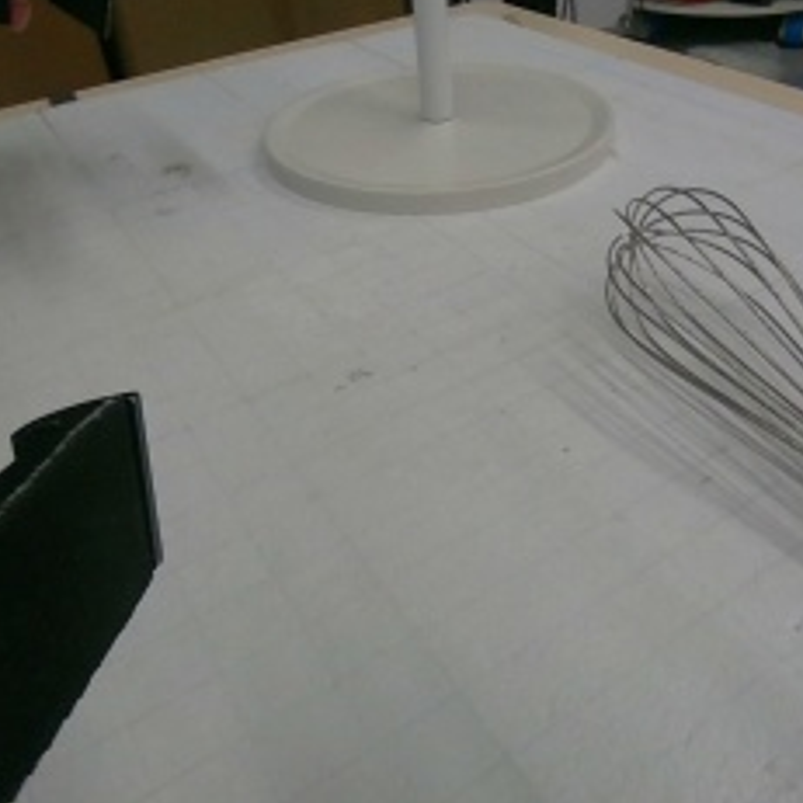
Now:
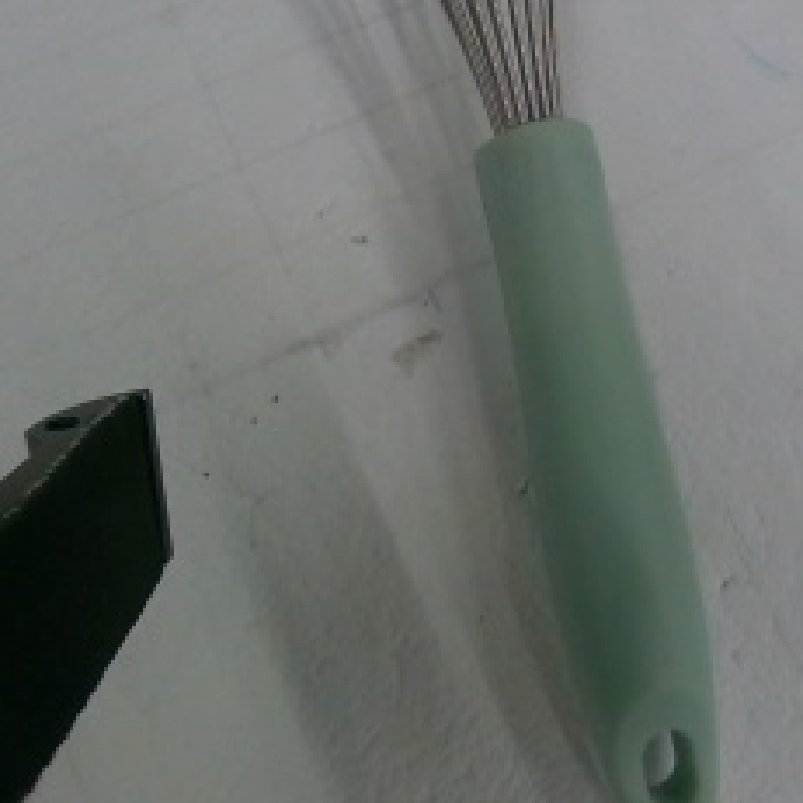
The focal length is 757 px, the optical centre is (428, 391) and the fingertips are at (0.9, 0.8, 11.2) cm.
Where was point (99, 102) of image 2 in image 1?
[596, 578]
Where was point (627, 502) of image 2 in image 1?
out of view
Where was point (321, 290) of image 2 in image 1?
out of view
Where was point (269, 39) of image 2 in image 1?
[694, 519]
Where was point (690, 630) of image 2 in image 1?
out of view
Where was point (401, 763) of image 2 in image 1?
out of view
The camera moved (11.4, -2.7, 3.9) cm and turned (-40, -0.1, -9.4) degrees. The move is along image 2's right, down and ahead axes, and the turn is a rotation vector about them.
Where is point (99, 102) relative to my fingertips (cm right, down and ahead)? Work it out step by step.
In image 1: (596, 578)
Lens distortion: small
Corrected for the turn = (596, 578) rotated by (40, 0.1, 9.4) degrees = (621, 51)
Shift in x = 621 - 99 = 522 px
Pixels from centre = 621 - 428 = 193 px
Depth = (focal length · move right - pixels from centre · move ahead) / shift = (757 · 11.4 - 193 · 3.9) / 522 = (8629.8 - 752.7) / 522 = 7877.1 / 522 = 15.1 cm
Right of the camera = (x - centre x) · depth / focal length = (99 - 428) · 15.1 / 757 = -6.6 cm
Down from the camera = (y - centre y) · depth / focal length = (102 - 391) · 15.1 / 757 = -5.8 cm
Offset = (right, down, depth) - fingertips = (-6.6, -5.8, 15.1) - (0.9, 0.8, 11.2) = (-7.5, -6.6, 3.9) cm
Would closing now pinch that exact spot? no
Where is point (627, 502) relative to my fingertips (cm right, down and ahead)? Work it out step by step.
In image 1: out of view, so can't triangulate
Depth ≈ 12.3 cm
Right of the camera = (x - centre x) · depth / focal length = (627 - 428) · 12.3 / 757 = 3.2 cm
Down from the camera = (y - centre y) · depth / focal length = (502 - 391) · 12.3 / 757 = 1.8 cm
Offset = (right, down, depth) - fingertips = (3.2, 1.8, 12.3) - (0.9, 0.8, 11.2) = (2.3, 1.0, 1.1) cm
Would closing now pinch that exact spot? maybe
